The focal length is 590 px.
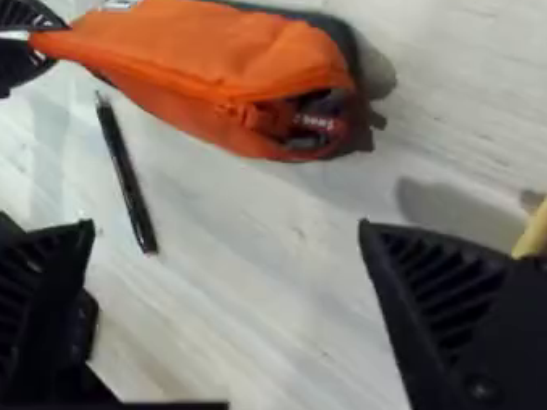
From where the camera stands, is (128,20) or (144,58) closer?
(144,58)

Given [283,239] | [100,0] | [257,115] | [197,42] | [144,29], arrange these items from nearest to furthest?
1. [257,115]
2. [197,42]
3. [144,29]
4. [283,239]
5. [100,0]

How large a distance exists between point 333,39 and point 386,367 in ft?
0.608

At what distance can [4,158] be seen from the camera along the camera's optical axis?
2.021 ft

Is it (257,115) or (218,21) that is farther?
(218,21)

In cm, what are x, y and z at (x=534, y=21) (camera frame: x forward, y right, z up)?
(27.1, 11.6, 8.2)

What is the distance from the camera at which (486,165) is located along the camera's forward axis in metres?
0.294

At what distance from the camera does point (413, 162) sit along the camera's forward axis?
1.043 ft

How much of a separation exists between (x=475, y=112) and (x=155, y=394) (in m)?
0.345

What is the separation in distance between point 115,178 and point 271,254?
0.572ft

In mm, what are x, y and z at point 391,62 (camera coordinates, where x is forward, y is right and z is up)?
(318, 62, 76)

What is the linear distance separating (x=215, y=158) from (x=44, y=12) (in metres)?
0.150

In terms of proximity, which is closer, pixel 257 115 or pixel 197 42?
pixel 257 115

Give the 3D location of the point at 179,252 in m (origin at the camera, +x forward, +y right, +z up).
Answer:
(0.449, -0.072, -0.036)

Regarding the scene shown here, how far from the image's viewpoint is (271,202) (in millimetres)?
384

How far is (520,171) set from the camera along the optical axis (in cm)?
28.5

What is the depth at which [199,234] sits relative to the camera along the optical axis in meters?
0.433

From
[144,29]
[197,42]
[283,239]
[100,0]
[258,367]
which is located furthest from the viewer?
[100,0]

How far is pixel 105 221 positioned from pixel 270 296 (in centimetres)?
18.8

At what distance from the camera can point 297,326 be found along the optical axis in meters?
0.385

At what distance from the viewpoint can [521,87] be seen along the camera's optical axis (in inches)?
10.99

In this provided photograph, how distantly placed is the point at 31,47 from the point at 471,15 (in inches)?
10.48

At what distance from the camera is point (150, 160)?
0.456 meters
